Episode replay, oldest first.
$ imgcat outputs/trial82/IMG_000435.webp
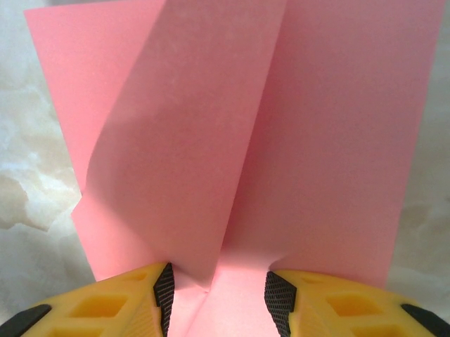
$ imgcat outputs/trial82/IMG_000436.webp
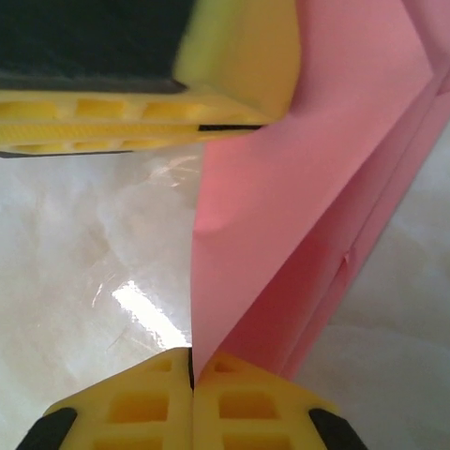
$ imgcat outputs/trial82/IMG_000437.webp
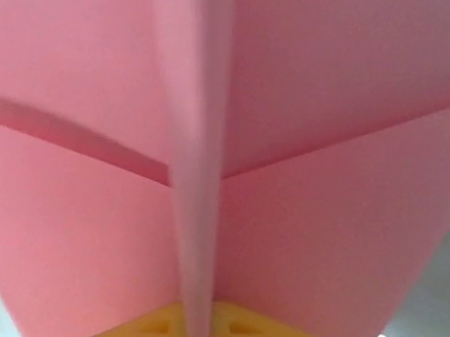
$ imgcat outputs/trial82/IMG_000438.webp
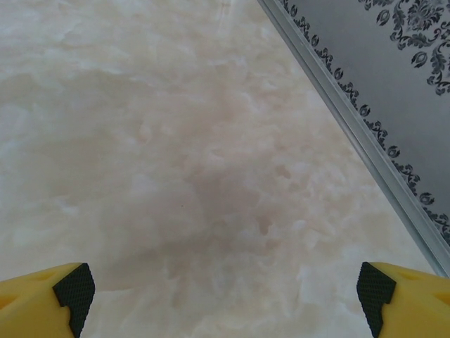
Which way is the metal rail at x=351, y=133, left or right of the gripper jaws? Right!
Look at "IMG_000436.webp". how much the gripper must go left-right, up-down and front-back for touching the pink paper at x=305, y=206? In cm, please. About 2.7 centimeters right, 3.8 centimeters up and 1.4 centimeters forward.
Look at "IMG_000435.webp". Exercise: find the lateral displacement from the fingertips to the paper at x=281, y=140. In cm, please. Probably 1.4 centimeters right.
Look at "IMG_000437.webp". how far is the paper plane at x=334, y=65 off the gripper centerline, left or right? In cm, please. For the paper plane at x=334, y=65: 2.3 centimeters right.
